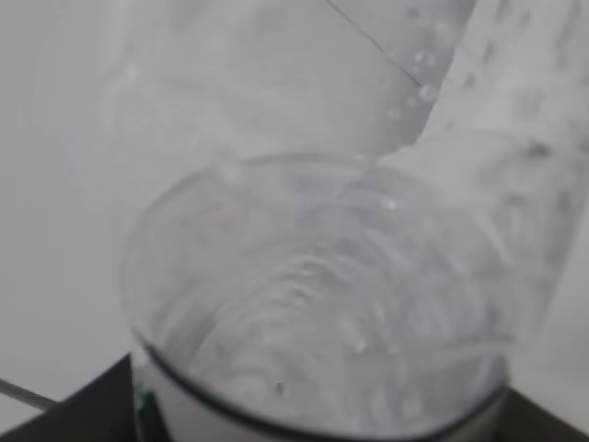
The range from the camera to the surface at [552, 399] is 20 cm.
The surface at [116, 400] sits 7 cm from the camera.
The camera sees the surface at [12, 170] at a depth of 28 cm.
